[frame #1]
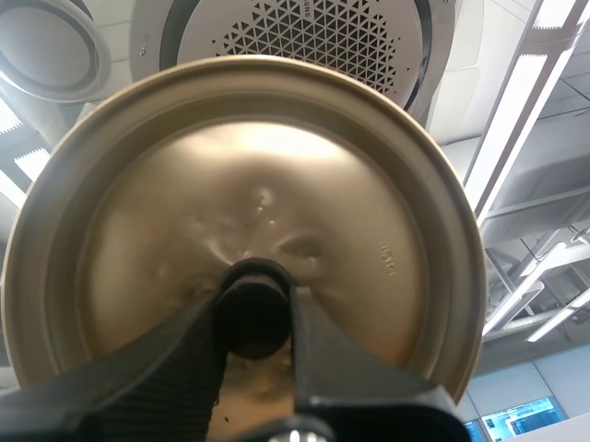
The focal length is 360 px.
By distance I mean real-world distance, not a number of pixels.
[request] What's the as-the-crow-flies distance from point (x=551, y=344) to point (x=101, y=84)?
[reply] About 559.4 cm.
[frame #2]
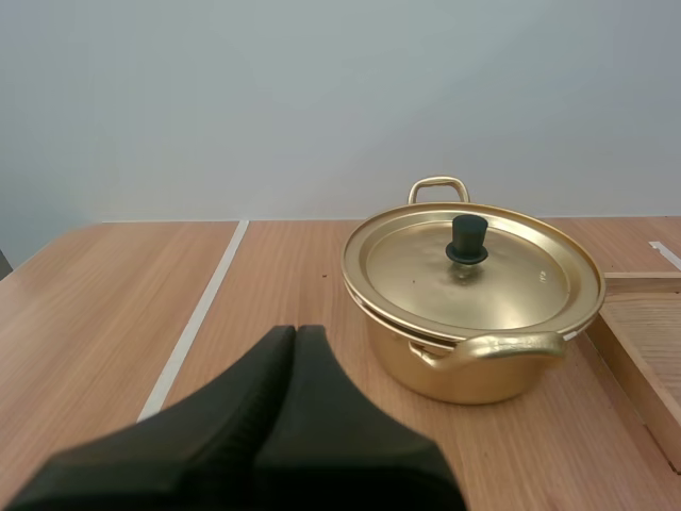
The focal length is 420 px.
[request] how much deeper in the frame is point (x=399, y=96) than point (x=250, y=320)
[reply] About 7.7 cm.
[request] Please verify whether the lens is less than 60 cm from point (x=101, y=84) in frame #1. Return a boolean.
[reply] False
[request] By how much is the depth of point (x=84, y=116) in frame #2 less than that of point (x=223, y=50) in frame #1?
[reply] 52.7 cm.
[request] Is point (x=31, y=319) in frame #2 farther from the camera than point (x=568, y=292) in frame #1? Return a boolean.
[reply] False
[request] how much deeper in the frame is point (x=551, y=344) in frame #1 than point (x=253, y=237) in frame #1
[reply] About 445.8 cm.
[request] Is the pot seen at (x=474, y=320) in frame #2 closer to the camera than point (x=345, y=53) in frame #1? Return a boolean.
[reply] True
